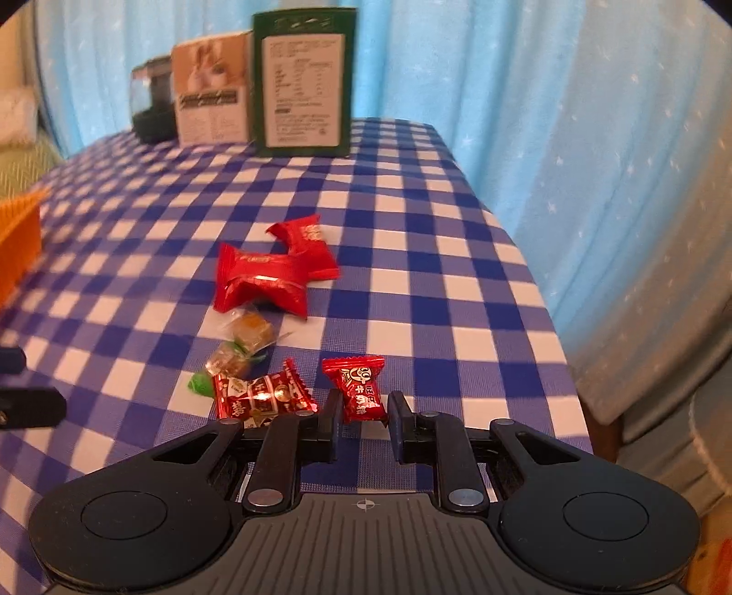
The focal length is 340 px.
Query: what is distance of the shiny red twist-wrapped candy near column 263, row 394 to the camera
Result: ~16.5 centimeters.
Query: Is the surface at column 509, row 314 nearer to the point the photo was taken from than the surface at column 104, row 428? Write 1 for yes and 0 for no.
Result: 0
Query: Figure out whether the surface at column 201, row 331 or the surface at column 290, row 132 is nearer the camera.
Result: The surface at column 201, row 331.
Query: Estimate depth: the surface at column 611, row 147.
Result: ~49.4 centimeters.
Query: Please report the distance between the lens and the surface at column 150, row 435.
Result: ~15.6 centimeters.
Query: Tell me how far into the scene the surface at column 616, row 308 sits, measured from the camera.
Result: ~82.2 centimeters.
